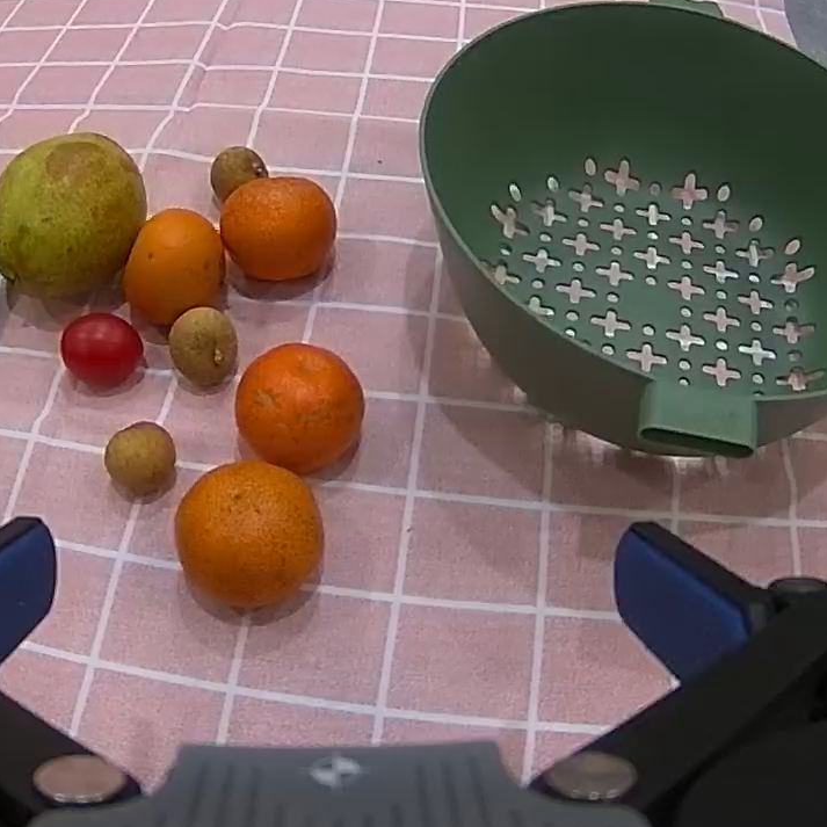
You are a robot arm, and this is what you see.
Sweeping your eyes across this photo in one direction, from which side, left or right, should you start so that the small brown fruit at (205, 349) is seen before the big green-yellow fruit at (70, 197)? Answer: right
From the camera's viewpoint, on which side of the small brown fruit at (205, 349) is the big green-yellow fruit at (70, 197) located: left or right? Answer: left
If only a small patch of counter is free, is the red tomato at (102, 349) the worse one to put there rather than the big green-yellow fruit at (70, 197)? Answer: no
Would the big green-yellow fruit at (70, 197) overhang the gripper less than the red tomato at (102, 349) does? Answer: no
